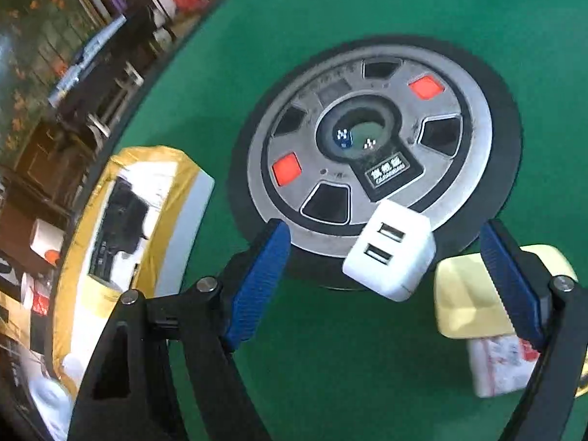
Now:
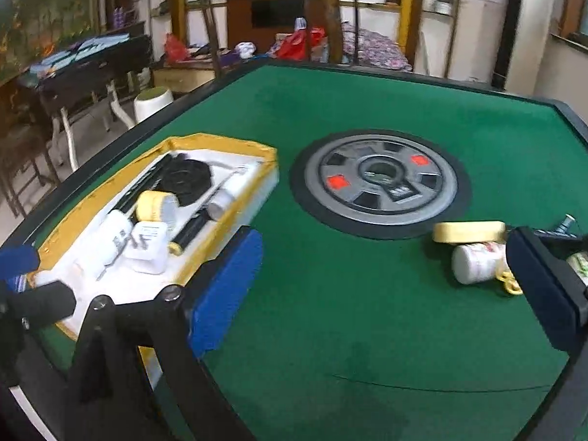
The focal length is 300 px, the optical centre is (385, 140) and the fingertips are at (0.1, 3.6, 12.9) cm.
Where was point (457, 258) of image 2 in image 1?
[471, 362]
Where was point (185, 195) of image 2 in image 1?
[120, 250]
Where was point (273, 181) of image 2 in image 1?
[207, 188]
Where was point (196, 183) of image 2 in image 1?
[127, 229]
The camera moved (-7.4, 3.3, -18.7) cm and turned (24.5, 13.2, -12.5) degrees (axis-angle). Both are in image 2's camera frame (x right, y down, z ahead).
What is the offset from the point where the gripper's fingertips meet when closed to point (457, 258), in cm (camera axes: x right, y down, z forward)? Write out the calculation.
Same point in image 1: (471, 362)
Lens distortion: too large to triangulate
Depth ≈ 24.8 cm
Right of the camera ≈ 6.4 cm
Down from the camera ≈ 10.5 cm
From the fingertips = (right, down, depth) - fingertips = (6.4, 10.5, 24.8) - (0.1, 3.6, 12.9) = (6.3, 6.9, 11.9) cm
Would the fingertips close on that exact spot? no
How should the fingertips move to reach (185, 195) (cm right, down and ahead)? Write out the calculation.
Same point in image 1: (120, 250)
Lens distortion: too large to triangulate
Depth ≈ 27.0 cm
Right of the camera ≈ -21.7 cm
Down from the camera ≈ 6.0 cm
From the fingertips = (right, down, depth) - fingertips = (-21.7, 6.0, 27.0) - (0.1, 3.6, 12.9) = (-21.8, 2.4, 14.1) cm
Would the fingertips close on that exact spot? no
